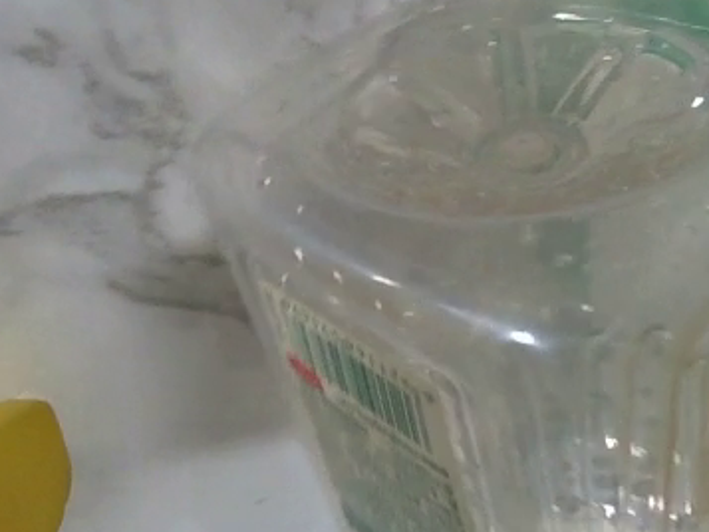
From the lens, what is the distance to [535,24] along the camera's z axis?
4.06 inches

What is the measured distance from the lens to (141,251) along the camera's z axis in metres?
0.100

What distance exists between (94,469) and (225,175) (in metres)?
0.047

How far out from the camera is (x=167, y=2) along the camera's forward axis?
0.086m

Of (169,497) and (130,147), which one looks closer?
(130,147)

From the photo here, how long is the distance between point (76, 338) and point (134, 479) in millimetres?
27

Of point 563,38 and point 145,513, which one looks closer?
point 563,38

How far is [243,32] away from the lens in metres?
0.092

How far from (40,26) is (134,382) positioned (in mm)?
50

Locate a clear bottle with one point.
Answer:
[551,320]

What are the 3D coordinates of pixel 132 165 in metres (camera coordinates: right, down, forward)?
(-0.026, -0.012, 0.094)

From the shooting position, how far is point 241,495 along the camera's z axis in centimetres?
13.2

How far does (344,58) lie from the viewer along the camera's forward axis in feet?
0.329

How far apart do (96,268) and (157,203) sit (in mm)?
11

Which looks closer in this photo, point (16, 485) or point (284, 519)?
point (16, 485)

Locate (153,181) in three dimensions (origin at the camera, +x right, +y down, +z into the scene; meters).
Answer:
(-0.024, -0.010, 0.096)

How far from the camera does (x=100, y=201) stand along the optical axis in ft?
0.309

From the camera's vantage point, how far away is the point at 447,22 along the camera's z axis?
0.339 ft
